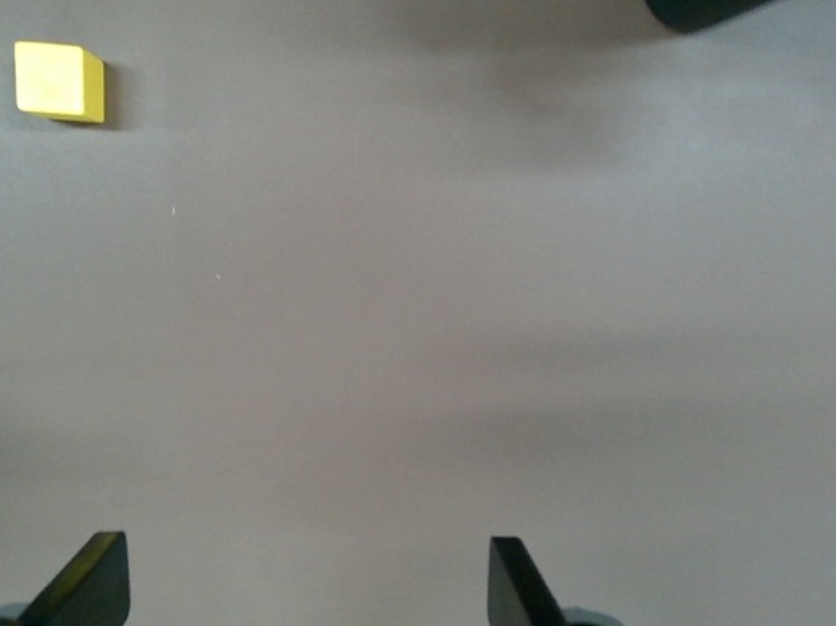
Prompt: Give the lateral move that would center the gripper on the yellow block at 59,78. Reply in plain English.
Response: Laterally, the yellow block at 59,78 lies away from the gripper tips by 20.6 centimetres to the left.

Prompt: in gripper frame, up/down to the yellow block at 59,78? Reply in plain English.
Response: To line the gripper up with the yellow block at 59,78 in its own frame, it must move 21.0 centimetres up.

Prompt: How far must the jaws travel forward to reach the level of the yellow block at 59,78? Reply in plain English.
Response: For the fingertips to be even with the yellow block at 59,78, the arm must advance 31.7 centimetres.

